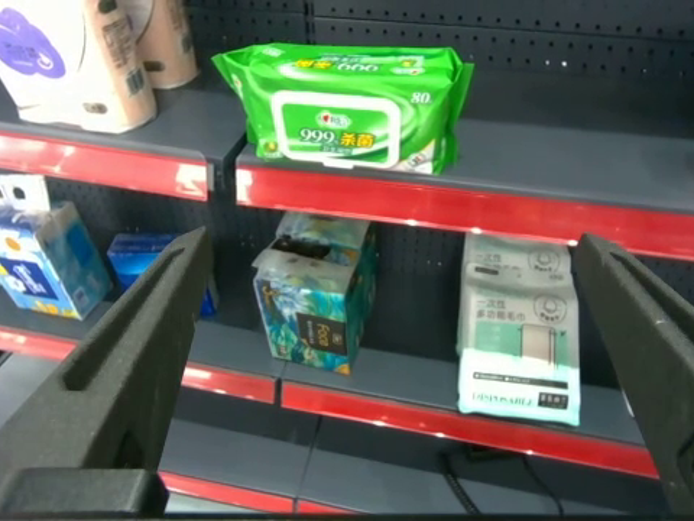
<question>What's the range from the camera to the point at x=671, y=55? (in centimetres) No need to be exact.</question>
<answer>Estimated at 57 cm.</answer>
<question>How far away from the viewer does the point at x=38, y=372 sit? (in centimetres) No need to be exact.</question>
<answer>I'd estimate 118 cm.</answer>
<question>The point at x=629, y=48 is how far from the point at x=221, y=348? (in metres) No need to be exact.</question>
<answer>Around 0.71 m.</answer>
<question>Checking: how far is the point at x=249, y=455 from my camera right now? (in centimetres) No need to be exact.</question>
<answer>It's roughly 98 cm from the lens.</answer>
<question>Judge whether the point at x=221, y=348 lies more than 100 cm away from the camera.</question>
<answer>No</answer>
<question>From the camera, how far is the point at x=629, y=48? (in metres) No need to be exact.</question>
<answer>Its depth is about 0.58 m.</answer>
